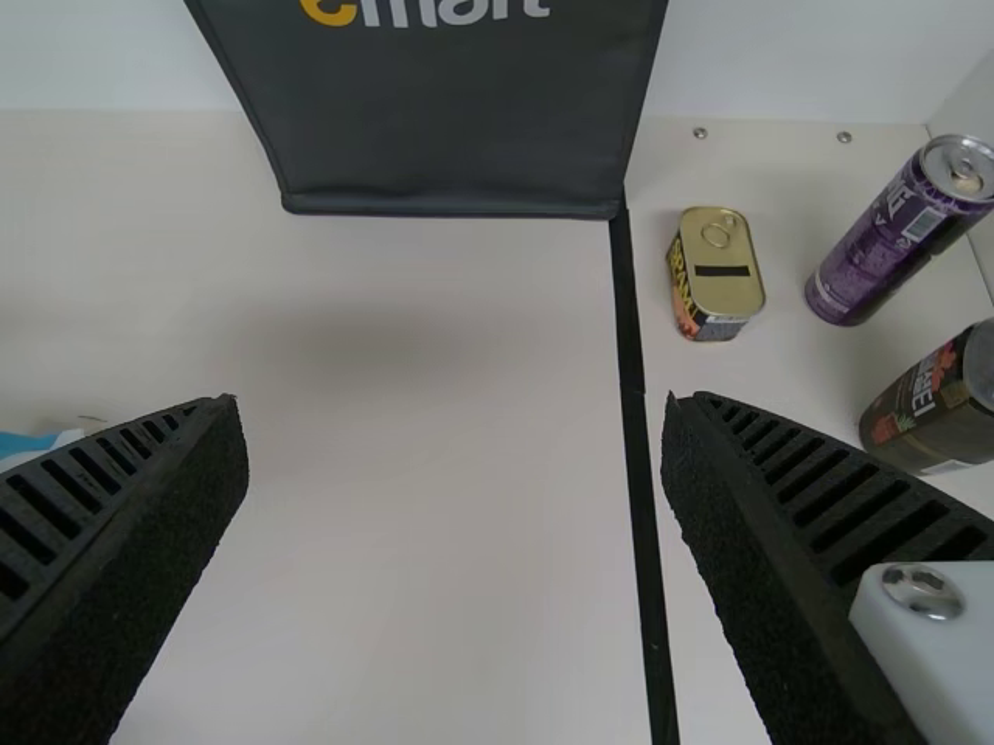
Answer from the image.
how wide would u say the SPAM can near (719, 294) is
Give it in millimetres. My estimate is 63 millimeters.
real length of the SPAM can near (719, 294) in millimetres? Probably 109 millimeters.
Please identify which of the purple drink can near (940, 194) and the SPAM can near (719, 294) is nearest the camera. It looks like the purple drink can is nearer.
